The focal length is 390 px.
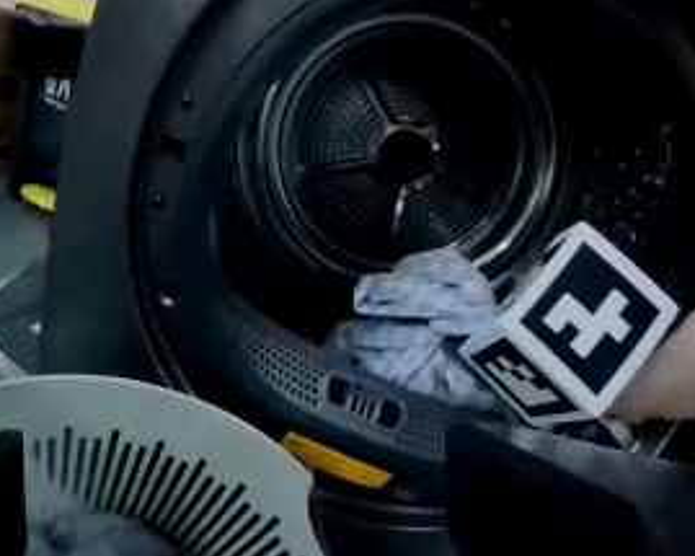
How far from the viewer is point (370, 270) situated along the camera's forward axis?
75.0cm

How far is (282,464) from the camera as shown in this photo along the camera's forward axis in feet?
0.963

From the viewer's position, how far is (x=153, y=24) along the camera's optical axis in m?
0.181

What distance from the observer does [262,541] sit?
312 mm

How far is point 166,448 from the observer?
0.303 meters

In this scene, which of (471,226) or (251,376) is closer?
(251,376)

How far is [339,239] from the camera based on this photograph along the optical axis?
745 millimetres

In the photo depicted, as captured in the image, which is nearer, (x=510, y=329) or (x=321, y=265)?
(x=510, y=329)

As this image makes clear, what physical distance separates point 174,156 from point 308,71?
0.471m

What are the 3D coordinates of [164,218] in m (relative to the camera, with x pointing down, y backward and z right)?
(-0.041, -0.246, -0.125)

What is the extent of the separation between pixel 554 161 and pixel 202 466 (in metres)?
0.658

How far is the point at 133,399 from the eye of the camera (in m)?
0.269

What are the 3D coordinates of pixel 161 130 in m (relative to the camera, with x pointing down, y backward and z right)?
(-0.094, -0.217, -0.114)

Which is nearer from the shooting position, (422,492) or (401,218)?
(422,492)

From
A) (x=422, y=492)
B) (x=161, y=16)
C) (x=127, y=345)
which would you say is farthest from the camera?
(x=422, y=492)

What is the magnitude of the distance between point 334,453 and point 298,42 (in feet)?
1.021

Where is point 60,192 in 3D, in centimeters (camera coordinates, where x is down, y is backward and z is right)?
(-6.1, -23.0, -20.6)

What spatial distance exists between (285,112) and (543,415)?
59.2 cm

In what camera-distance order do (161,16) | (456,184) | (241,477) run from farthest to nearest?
(456,184) → (241,477) → (161,16)

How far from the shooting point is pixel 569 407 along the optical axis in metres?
0.184

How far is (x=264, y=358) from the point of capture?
1.054 ft

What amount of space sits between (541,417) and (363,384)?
16.8 centimetres

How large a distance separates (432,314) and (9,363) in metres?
0.607
